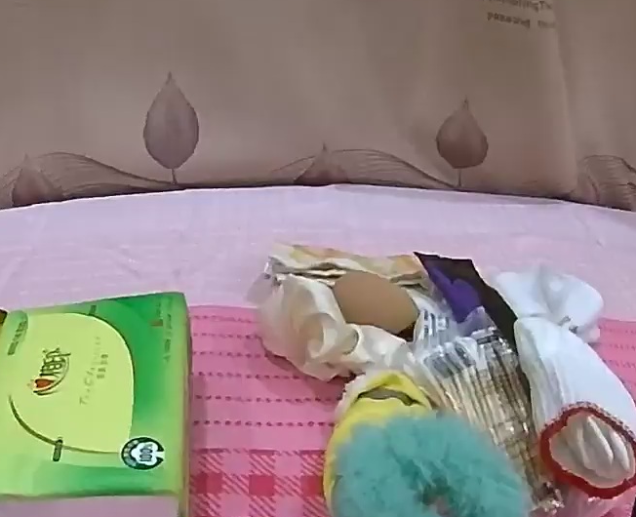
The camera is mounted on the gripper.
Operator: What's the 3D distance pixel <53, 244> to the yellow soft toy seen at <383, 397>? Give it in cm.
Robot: Just about 34.3 cm.
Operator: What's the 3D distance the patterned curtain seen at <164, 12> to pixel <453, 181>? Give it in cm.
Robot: Just about 31.9 cm.
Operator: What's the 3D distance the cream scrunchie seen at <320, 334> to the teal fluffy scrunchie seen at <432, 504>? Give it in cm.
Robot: Just about 11.4 cm.
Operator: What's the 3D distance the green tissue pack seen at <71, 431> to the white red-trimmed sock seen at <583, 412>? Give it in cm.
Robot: Just about 21.5 cm.
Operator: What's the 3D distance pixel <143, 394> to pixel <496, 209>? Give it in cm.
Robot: Just about 44.6 cm.
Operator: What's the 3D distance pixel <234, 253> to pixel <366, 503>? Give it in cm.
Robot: Just about 28.7 cm.
